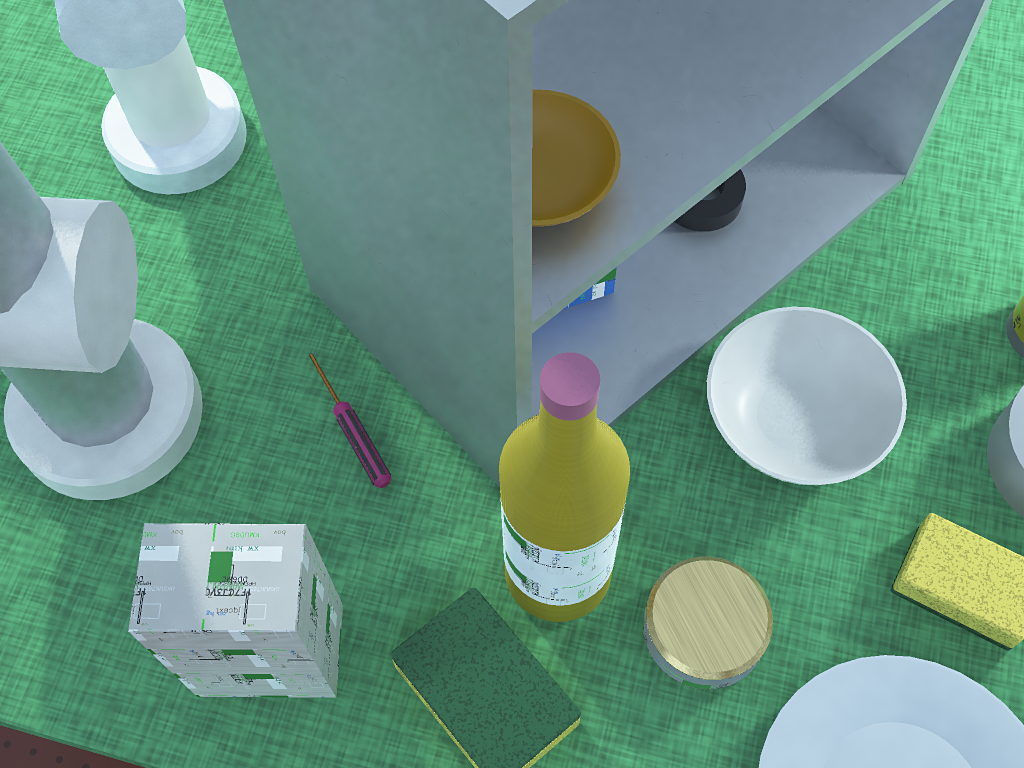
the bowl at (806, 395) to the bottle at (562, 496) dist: 325 millimetres
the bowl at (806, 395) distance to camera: 949 millimetres
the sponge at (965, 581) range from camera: 856 millimetres
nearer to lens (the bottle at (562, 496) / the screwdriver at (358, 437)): The bottle
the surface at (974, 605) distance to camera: 848 millimetres
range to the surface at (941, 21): 893 millimetres
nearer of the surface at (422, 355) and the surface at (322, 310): The surface at (422, 355)
